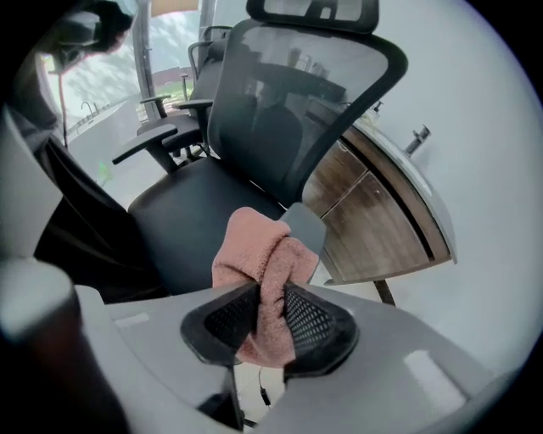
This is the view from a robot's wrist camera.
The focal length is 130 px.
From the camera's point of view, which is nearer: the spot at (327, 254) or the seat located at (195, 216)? seat located at (195, 216)
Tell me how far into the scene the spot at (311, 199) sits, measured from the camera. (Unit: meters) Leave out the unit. 0.674
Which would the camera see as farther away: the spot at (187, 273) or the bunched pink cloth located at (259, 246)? spot at (187, 273)
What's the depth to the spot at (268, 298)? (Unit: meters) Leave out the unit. 0.099
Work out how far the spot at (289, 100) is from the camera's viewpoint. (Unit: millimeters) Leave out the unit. 256
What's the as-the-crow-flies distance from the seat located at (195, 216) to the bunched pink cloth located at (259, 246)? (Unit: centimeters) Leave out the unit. 37.5
